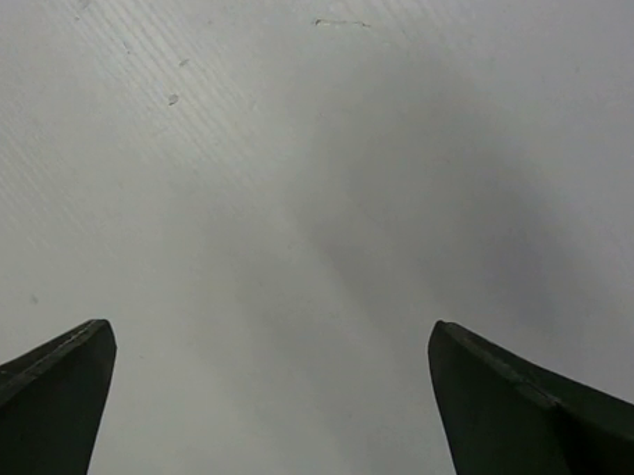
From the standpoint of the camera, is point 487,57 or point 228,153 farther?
point 228,153

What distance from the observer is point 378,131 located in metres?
0.225

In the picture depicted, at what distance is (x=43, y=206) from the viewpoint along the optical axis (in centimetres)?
25.1

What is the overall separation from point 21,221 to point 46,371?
0.182 m

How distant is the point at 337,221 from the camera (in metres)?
0.239

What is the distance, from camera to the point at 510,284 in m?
0.240

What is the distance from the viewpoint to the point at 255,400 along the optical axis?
0.274 m

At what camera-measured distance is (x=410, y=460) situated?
0.275m

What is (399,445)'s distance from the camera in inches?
10.75

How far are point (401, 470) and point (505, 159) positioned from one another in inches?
6.37

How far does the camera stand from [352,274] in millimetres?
246

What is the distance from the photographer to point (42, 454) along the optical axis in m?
0.099

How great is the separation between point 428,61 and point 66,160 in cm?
16.2

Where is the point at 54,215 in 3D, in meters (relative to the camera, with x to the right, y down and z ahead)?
(-0.125, -0.010, 0.252)

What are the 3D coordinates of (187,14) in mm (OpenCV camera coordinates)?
(-52, -89, 217)

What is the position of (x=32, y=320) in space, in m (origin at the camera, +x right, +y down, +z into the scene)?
(-0.149, 0.043, 0.274)

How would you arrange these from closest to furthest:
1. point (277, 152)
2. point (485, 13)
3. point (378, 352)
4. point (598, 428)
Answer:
point (598, 428) → point (485, 13) → point (277, 152) → point (378, 352)

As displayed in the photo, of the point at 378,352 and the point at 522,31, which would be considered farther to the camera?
the point at 378,352

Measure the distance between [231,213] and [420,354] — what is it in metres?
0.108

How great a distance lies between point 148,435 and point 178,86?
186 mm

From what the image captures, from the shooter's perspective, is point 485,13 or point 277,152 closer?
point 485,13

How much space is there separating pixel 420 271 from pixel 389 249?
17 mm

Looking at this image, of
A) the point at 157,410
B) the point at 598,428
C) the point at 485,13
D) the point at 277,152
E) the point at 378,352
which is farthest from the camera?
the point at 157,410
